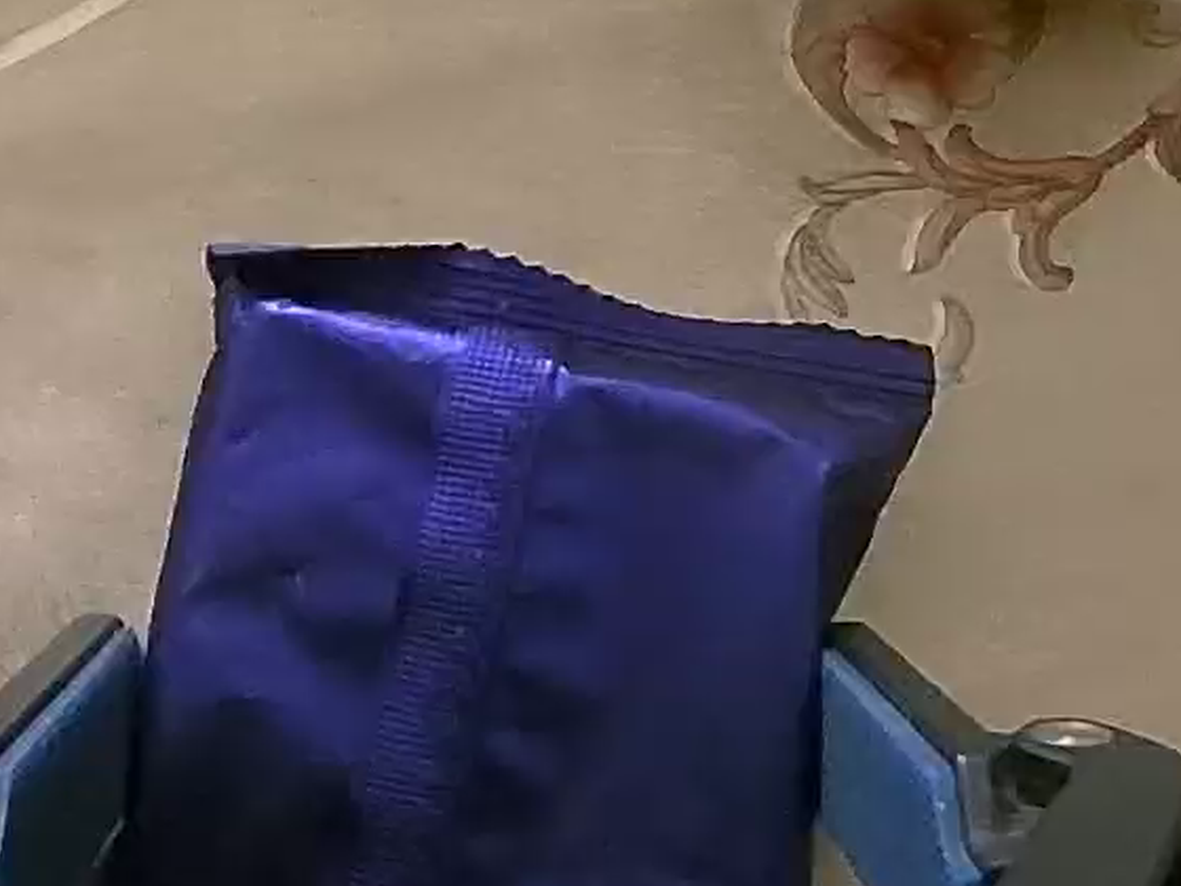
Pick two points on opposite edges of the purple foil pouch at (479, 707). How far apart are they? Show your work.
Physical size ≈ 5.7 cm
Edges: (147, 640), (815, 775)
Apparent size = √((815 − 147)² + (775 − 640)²) = 682 px
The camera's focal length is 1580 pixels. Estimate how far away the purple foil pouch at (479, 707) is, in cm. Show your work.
Depth = focal length × physical size ÷ apparent size = 1580 × 5.7 ÷ 682 = 13.2 cm
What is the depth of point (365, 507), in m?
0.129
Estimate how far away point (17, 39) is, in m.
0.182
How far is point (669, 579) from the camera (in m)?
0.127
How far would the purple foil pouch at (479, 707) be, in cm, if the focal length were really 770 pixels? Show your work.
Depth = focal length × physical size ÷ apparent size = 770 × 5.7 ÷ 682 = 6.4 cm
